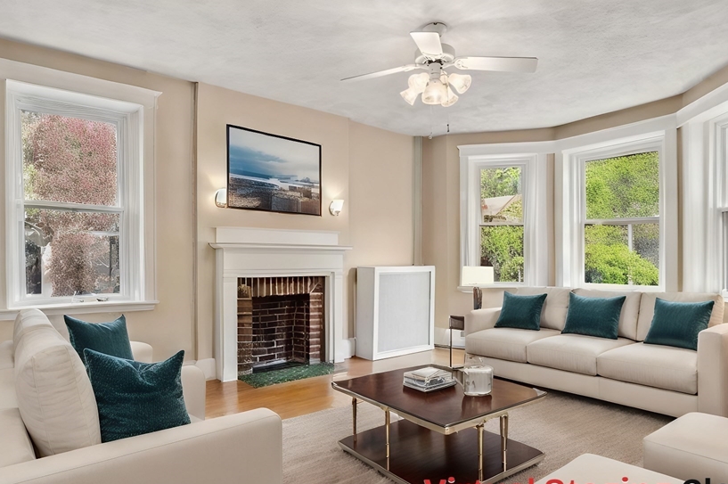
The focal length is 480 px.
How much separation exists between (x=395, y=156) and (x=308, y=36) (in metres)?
2.90

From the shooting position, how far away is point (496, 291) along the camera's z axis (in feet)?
19.7

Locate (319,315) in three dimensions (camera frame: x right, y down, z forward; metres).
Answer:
(-0.51, 0.82, 5.37)

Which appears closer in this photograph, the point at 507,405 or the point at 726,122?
the point at 507,405

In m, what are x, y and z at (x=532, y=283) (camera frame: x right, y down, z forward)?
(2.07, 0.51, 5.95)

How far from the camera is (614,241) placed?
17.9ft

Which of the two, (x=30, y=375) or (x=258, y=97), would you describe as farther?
(x=258, y=97)

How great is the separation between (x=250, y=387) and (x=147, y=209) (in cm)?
182

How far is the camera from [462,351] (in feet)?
19.5

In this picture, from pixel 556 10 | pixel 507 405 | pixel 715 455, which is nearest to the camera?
pixel 715 455

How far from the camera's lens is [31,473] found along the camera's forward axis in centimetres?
119

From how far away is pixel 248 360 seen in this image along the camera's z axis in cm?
478

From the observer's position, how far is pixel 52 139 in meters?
3.85

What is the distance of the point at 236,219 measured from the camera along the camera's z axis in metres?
4.71

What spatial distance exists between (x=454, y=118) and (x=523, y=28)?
2.24 m

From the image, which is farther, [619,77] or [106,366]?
[619,77]

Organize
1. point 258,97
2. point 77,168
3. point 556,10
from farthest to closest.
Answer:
point 258,97 > point 77,168 > point 556,10

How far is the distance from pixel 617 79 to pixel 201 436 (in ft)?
14.7

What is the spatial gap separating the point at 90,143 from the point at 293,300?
2545 mm

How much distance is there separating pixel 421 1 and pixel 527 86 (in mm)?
1932

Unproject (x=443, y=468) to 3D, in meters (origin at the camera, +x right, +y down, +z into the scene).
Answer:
(0.42, 1.20, 2.53)

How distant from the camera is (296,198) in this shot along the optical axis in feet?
16.9

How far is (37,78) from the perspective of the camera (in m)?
3.62
